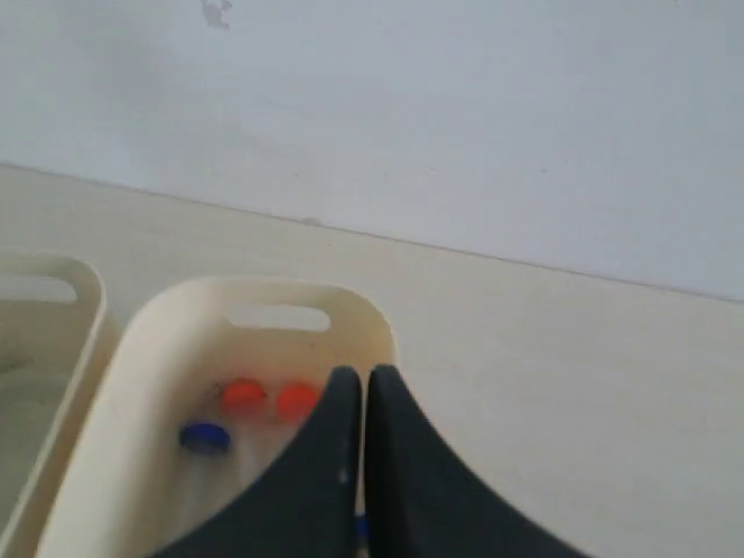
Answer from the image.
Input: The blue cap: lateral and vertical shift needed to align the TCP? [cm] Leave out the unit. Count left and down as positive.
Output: 12.6, 21.8
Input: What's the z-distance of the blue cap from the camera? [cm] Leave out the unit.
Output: 45.0
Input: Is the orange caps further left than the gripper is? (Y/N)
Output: Y
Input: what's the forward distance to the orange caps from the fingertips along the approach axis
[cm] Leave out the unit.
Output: 31.0
